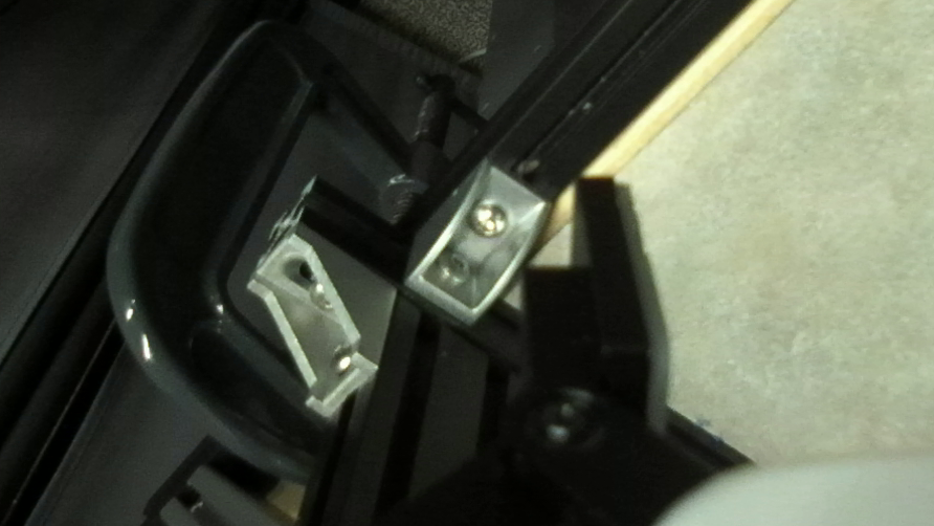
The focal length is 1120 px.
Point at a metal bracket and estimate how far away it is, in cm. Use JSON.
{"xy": [482, 231], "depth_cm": 26.3}
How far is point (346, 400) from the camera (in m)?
0.238
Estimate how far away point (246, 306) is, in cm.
29.2
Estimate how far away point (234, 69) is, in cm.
35.3
